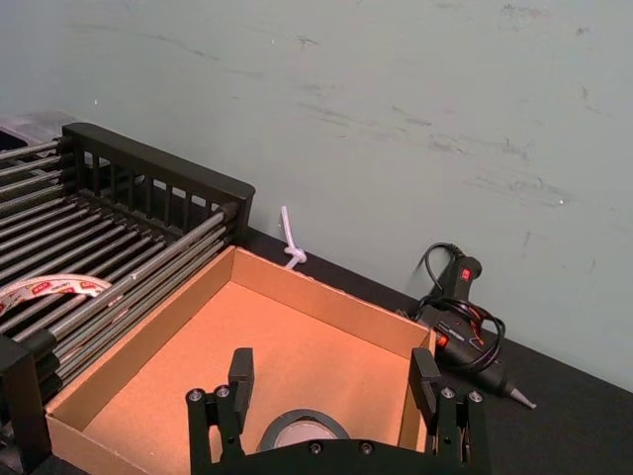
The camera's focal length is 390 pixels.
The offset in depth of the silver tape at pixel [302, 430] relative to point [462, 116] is -10.7 centimeters.
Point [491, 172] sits 36.4 centimeters from the camera.
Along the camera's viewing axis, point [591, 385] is 38.3 centimeters out.
